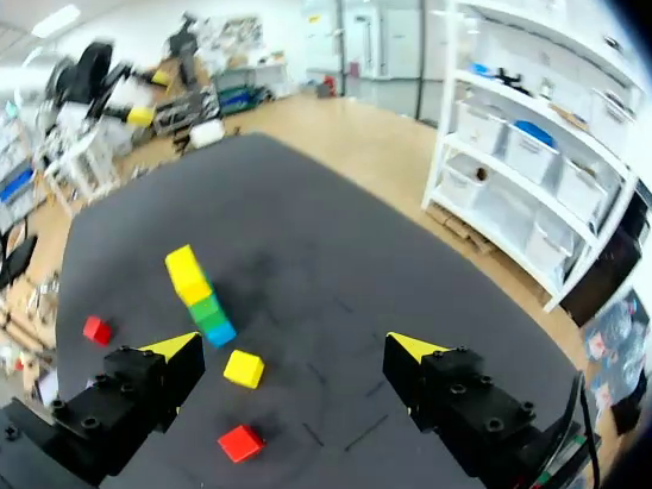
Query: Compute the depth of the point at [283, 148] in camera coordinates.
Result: 64.4 centimeters
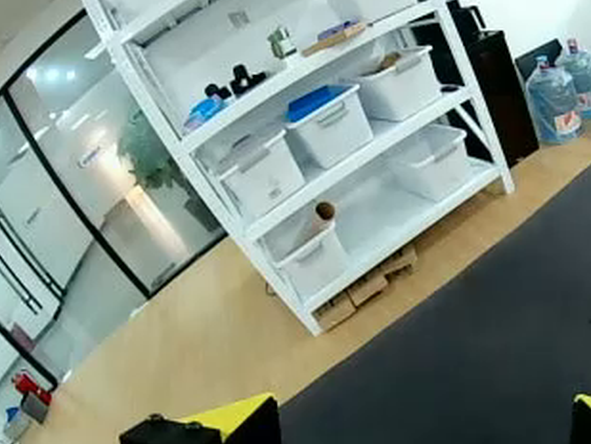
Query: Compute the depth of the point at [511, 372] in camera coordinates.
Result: 32.0 centimeters
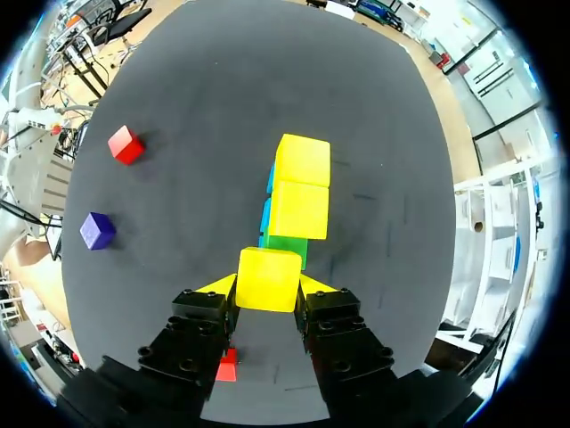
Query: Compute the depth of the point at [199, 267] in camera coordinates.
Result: 17.1 centimeters
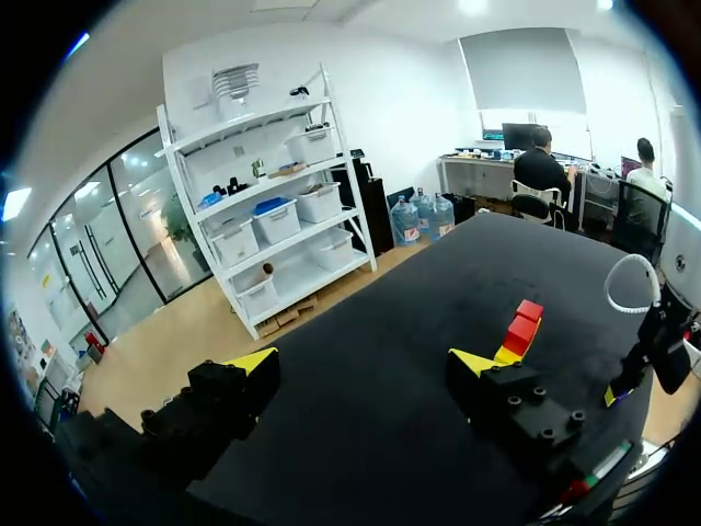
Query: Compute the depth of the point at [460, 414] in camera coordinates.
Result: 24.3 centimeters
